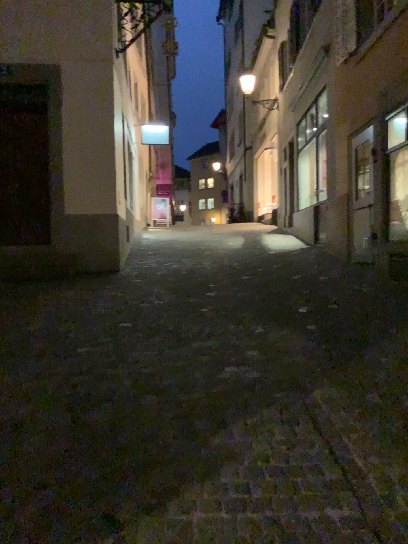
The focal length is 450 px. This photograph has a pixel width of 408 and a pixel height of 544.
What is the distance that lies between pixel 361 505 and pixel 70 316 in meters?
3.21

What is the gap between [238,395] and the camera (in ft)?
9.26

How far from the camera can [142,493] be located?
1897mm

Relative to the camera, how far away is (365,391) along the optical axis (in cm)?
287

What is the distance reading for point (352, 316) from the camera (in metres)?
4.42

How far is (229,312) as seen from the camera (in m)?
4.66

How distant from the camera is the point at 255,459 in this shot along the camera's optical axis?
2148 mm

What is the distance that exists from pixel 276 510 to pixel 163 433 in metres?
0.76

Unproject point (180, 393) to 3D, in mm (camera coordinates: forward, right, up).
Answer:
(2834, -142, -803)

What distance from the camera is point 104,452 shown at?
7.16 ft

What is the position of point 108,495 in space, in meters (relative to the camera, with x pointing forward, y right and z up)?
(1.88, -0.40, -0.96)

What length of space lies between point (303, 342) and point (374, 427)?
1.39 meters

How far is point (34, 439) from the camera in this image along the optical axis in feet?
7.43

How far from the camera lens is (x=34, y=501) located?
71.9 inches

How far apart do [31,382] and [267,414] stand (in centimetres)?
153

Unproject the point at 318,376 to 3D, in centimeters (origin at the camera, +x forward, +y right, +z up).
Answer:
(312, 80, -77)

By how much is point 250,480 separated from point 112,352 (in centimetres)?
176
